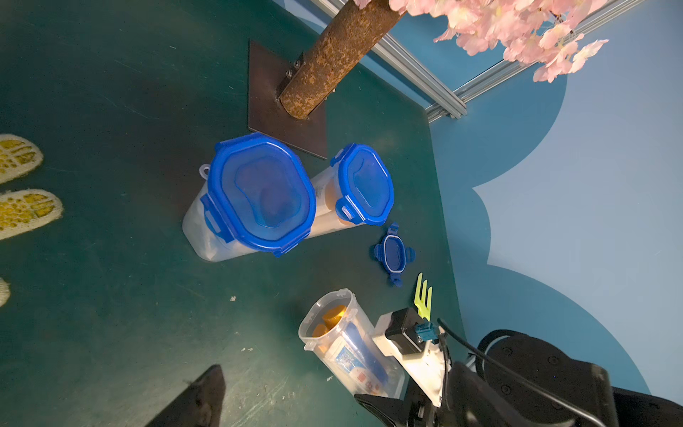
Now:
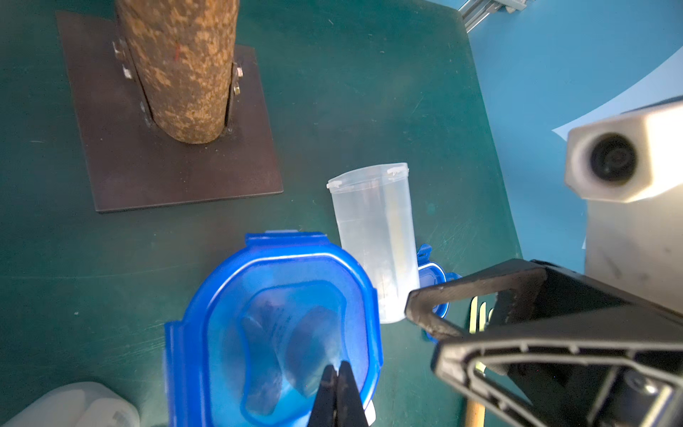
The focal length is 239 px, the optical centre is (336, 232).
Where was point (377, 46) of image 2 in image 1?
[380, 109]
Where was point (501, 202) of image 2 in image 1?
[441, 224]
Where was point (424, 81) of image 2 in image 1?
[402, 136]
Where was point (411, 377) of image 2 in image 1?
[377, 300]
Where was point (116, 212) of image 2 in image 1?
[254, 131]
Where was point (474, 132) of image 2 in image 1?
[428, 176]
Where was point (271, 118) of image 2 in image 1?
[325, 121]
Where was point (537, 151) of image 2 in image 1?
[463, 197]
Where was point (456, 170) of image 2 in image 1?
[416, 192]
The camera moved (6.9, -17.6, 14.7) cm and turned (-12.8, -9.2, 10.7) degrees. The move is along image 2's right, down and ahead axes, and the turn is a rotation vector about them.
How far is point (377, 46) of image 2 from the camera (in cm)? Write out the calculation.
Match in image 1: (380, 109)
Lens distortion: small, but non-square pixels can throw off triangulation
Depth ≈ 32.9 cm
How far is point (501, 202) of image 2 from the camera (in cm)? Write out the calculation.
Match in image 1: (441, 224)
Lens distortion: small
With the camera's turn undone = (441, 224) rotated by (12.8, 9.2, -10.7) degrees = (488, 140)
Disparity in y = 140 - 202 = -62 px
Pixels from centre = 140 - 232 = -92 px
Depth = (focal length × move down - pixels from centre × move ahead) / disparity = (239 × (-17.6) - (-92) × 14.7) / (-62) = (-4206.4 - (-1352.4)) / (-62) = -2854 / (-62) = 46.0 cm
